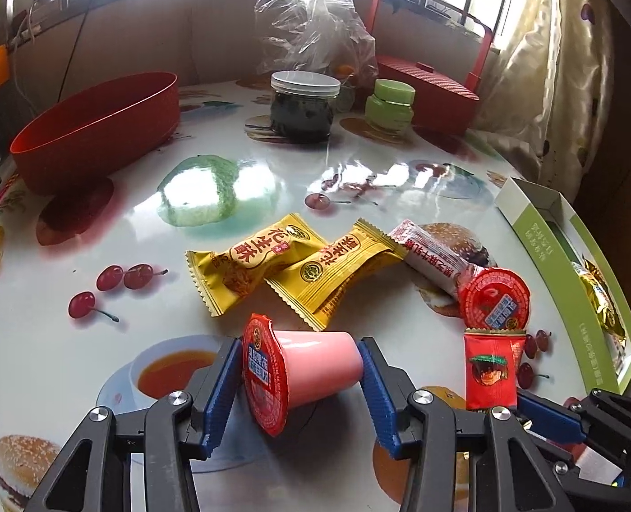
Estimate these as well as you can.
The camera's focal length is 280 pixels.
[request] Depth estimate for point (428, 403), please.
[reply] 0.071 meters.
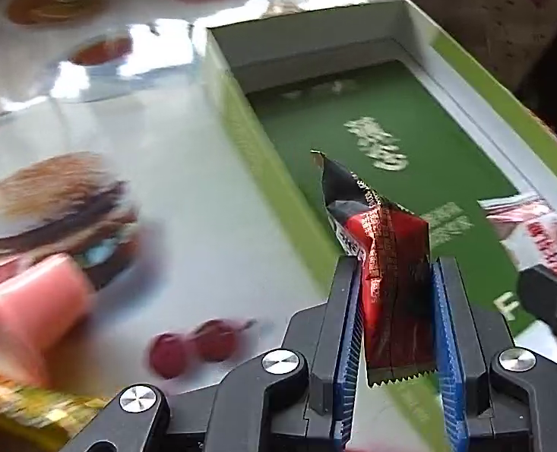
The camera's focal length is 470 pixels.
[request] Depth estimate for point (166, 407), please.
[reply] 0.079 meters.
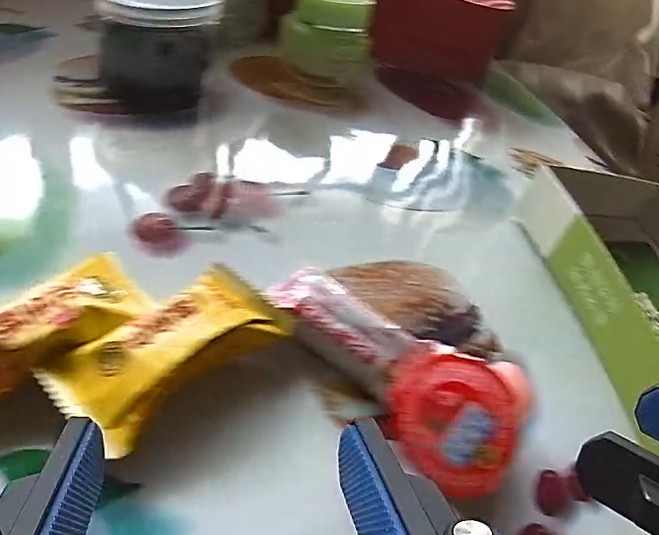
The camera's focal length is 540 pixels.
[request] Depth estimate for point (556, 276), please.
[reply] 0.270 meters.
